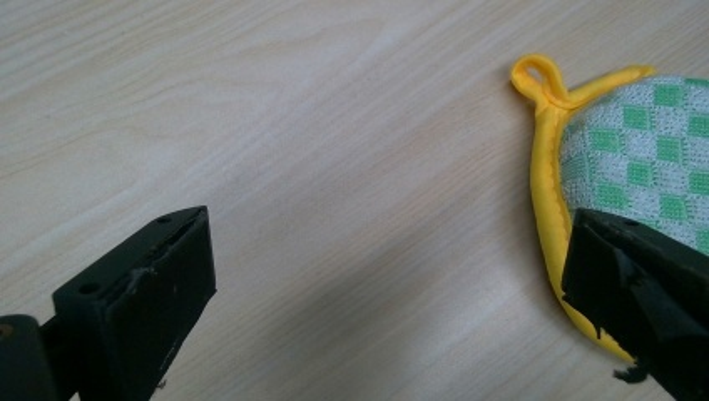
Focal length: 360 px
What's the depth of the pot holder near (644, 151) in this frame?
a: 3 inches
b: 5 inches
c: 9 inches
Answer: b
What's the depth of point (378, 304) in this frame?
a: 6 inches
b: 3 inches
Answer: a
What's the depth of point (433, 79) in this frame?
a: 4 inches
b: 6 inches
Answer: b
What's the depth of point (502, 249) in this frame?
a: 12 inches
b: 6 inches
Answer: b
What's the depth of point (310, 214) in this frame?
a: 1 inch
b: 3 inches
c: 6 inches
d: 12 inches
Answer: c
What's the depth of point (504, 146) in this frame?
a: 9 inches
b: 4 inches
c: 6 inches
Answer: c
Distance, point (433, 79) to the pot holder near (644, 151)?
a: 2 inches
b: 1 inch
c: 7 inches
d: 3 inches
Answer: d
